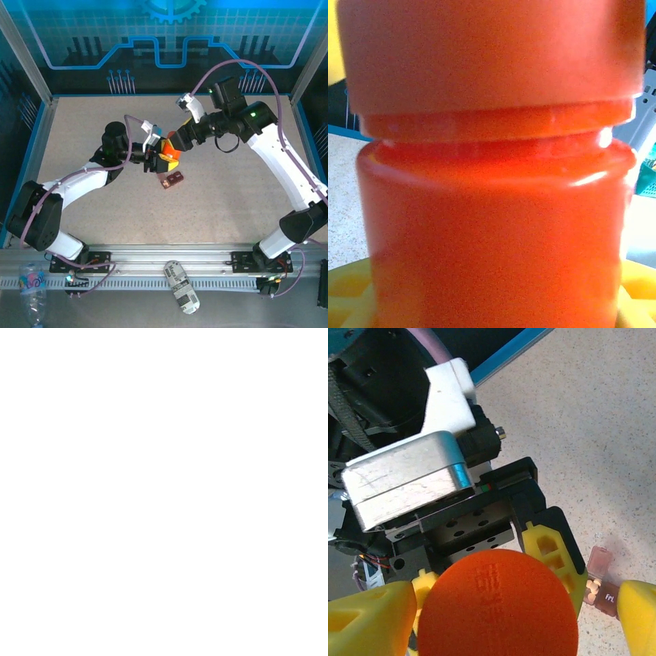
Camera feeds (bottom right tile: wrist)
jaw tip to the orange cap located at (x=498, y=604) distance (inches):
0.5
